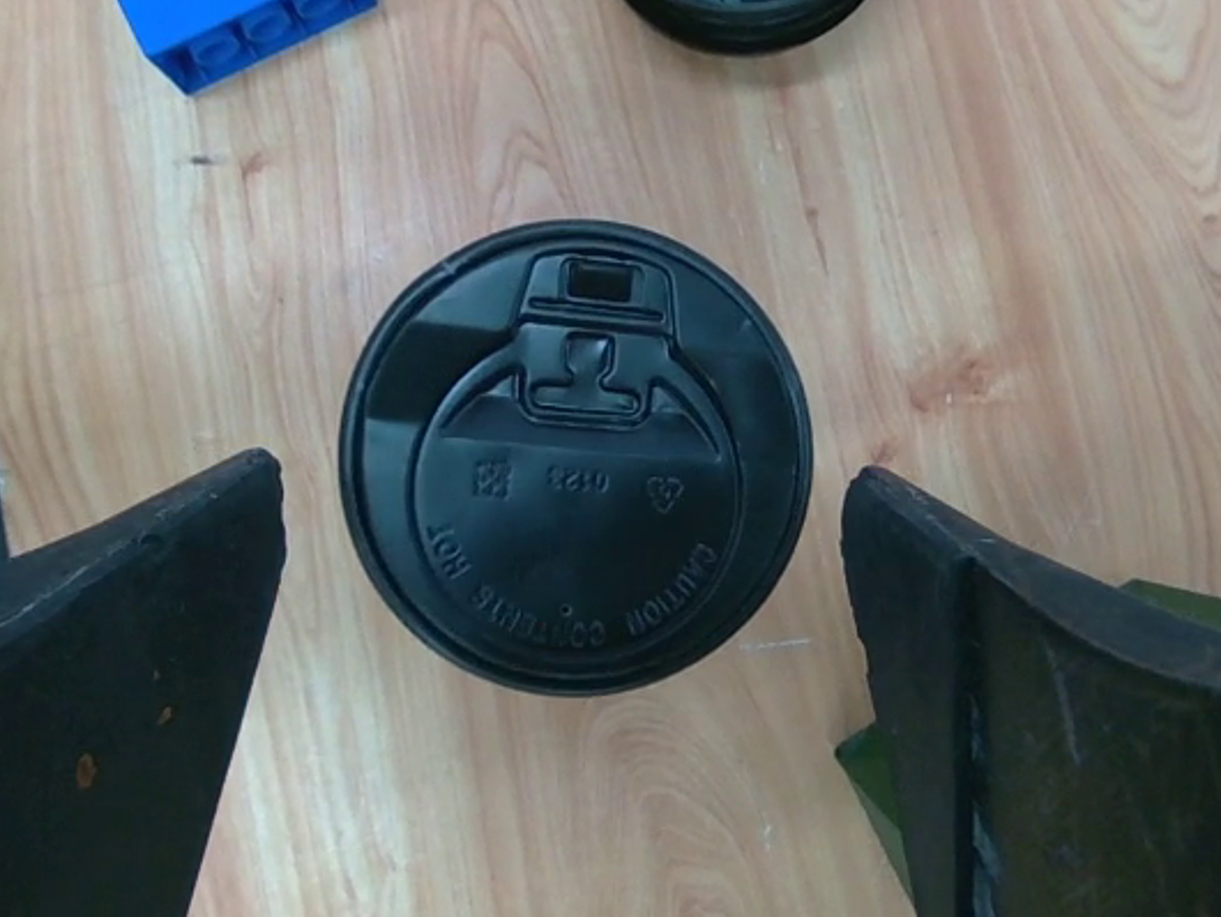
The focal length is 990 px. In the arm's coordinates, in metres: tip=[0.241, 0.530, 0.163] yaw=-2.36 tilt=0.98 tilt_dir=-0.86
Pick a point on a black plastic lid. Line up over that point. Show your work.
Black plastic lid: pixel (579, 443)
Where the gripper would land: (553, 474)
Gap right in the picture ~ 0.005 m
Gap up in the picture ~ 0.005 m
Picture right, in the arm's axes = (cos(yaw), sin(yaw)) = (cos(-2.36), sin(-2.36)) = (-0.710, -0.704)
Picture up, in the arm's axes = (-sin(yaw), cos(yaw)) = (0.704, -0.710)
Move = gap right * picture right + gap up * picture up = 0.005 * (-0.710, -0.704) + 0.005 * (0.704, -0.710) = (0.000, -0.007) m
Goal = tip + move = (0.241, 0.530) + (0.000, -0.007) = (0.241, 0.523) m
Distance to move = sqrt(0.000**2 + (-0.007)**2) = 0.007 m
Lined up before the move (within 0.02 m)? 0.007 < 0.02, so yes
